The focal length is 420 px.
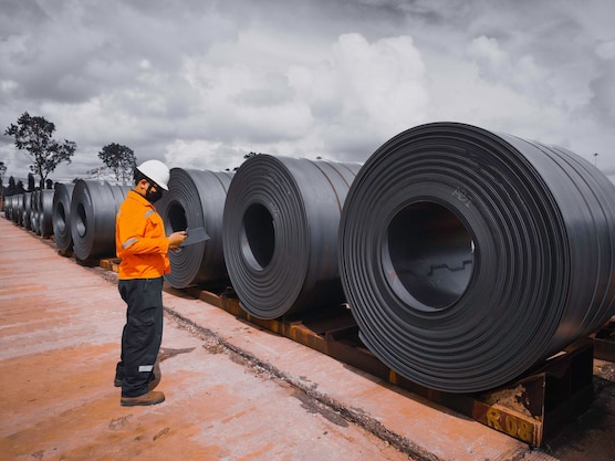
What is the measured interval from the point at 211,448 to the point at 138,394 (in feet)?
2.81

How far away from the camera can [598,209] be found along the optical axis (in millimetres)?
2456

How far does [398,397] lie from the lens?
2.90m

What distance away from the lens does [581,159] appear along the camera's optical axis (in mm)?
3048

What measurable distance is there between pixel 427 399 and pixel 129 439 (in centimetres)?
191

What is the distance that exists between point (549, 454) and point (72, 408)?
9.72 ft

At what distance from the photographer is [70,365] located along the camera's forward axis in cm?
364

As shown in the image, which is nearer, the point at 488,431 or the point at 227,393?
the point at 488,431

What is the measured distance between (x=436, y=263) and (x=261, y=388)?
170 centimetres

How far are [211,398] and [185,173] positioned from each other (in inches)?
144

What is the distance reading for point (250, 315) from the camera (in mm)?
4771

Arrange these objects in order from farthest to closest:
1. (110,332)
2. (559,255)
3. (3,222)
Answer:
1. (3,222)
2. (110,332)
3. (559,255)

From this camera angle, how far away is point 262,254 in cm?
511

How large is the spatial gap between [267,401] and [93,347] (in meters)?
2.14

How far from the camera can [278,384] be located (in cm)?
315

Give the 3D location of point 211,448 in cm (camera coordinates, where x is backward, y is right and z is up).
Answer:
(-234, -53, -122)

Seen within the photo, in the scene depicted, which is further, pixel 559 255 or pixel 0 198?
pixel 0 198

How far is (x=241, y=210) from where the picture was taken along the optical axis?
4871mm

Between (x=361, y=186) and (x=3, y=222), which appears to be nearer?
(x=361, y=186)

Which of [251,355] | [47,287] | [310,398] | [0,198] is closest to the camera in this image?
[310,398]

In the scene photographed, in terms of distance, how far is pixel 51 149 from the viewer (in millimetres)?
51188

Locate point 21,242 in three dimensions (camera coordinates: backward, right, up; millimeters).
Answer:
(-14579, -9826, -418)

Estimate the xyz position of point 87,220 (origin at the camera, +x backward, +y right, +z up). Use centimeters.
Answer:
(-872, -453, 21)
